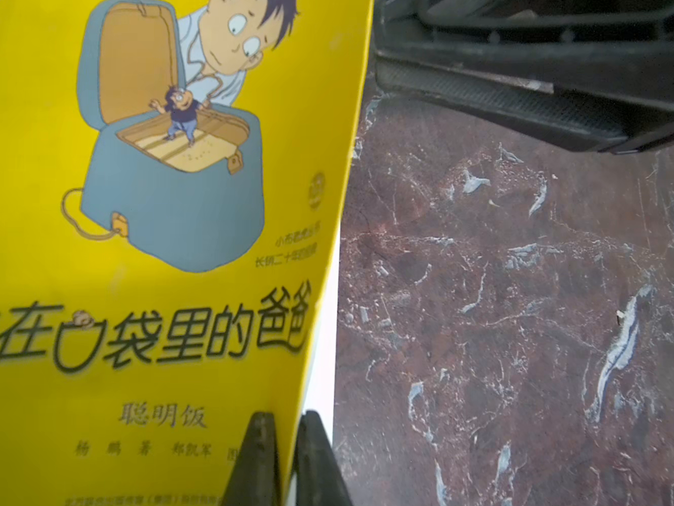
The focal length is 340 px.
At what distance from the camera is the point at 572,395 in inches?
9.33

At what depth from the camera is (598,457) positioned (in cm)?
23.9

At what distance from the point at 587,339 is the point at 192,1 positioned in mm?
294

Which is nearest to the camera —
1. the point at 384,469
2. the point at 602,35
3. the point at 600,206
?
the point at 602,35

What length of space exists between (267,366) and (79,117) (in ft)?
0.35

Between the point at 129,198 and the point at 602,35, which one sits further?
the point at 129,198

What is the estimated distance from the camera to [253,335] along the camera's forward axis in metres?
0.10

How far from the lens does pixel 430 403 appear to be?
0.18 metres

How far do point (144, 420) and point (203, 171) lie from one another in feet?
0.26

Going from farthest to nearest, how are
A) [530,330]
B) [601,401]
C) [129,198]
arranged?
1. [601,401]
2. [530,330]
3. [129,198]

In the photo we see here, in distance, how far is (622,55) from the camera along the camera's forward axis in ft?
0.27

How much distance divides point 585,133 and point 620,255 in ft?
0.73

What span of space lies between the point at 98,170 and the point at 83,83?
3.3 cm

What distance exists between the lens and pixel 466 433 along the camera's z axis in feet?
0.62

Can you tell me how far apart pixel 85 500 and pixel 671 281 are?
0.42 meters

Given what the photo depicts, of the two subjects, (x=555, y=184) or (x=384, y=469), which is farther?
(x=555, y=184)

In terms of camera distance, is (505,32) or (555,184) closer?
(505,32)

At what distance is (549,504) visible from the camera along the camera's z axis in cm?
21.0

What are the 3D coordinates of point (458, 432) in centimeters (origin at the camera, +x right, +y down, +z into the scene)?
(5.7, 8.2, 18.5)

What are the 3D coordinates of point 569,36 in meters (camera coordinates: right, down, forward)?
(0.053, -0.048, 0.086)

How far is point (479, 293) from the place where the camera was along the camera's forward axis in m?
0.21

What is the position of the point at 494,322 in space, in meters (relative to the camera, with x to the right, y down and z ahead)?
(0.086, 0.036, 0.213)

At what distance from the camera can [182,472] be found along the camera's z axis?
0.306ft
